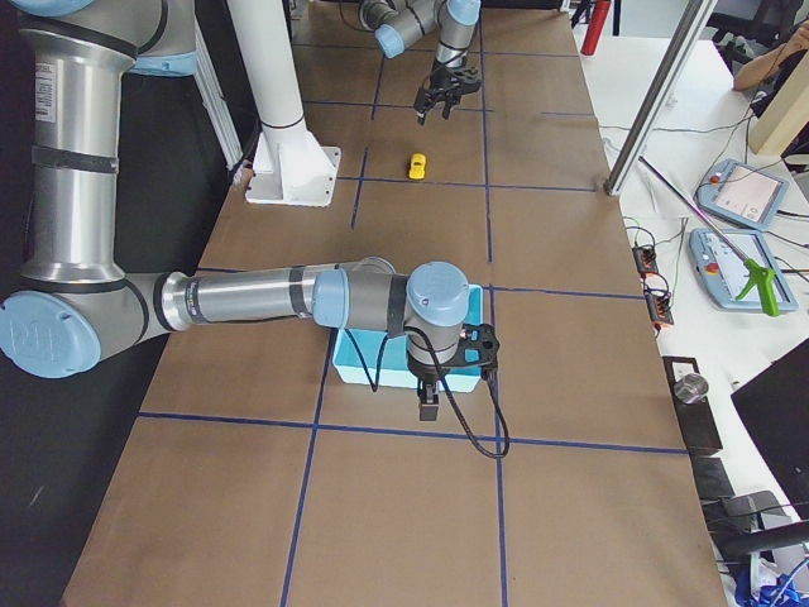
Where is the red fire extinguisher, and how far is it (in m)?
(598, 18), 1.991 m
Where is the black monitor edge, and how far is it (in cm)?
(772, 406), 90.5 cm
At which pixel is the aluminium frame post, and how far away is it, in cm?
(657, 100), 117.4 cm
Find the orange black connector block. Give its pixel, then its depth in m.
(659, 302), 1.288 m
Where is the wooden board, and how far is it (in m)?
(785, 114), 1.600 m
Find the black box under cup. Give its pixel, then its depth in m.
(698, 426), 1.060 m
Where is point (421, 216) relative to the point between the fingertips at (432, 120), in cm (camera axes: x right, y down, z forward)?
-3.0, 26.2, 6.3
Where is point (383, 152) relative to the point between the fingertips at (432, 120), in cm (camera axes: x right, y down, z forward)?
-15.0, 1.7, 23.5
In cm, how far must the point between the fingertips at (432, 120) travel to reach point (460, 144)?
28.3
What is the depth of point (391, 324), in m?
0.58
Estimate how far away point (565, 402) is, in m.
1.06
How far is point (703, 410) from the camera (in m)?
1.08
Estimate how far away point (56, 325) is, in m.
0.56
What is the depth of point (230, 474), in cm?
96.3
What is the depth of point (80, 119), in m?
0.55
